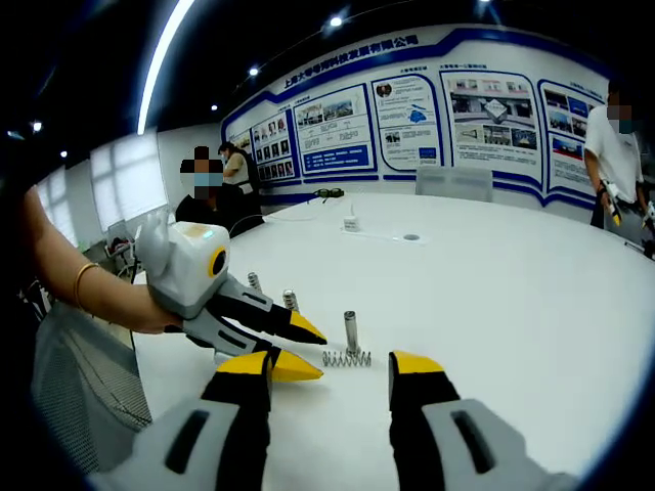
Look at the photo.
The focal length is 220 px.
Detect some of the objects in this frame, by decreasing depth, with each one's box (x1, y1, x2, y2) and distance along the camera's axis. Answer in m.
- black glasses: [314, 188, 344, 199], 1.157 m
- gray mesh chair: [416, 166, 492, 203], 0.860 m
- white power adapter: [344, 215, 360, 232], 0.579 m
- silver metal cylinder: [248, 272, 262, 293], 0.308 m
- silver metal cylinder: [282, 289, 300, 312], 0.250 m
- silver metal cylinder: [344, 311, 360, 355], 0.216 m
- metal spring: [322, 351, 372, 367], 0.211 m

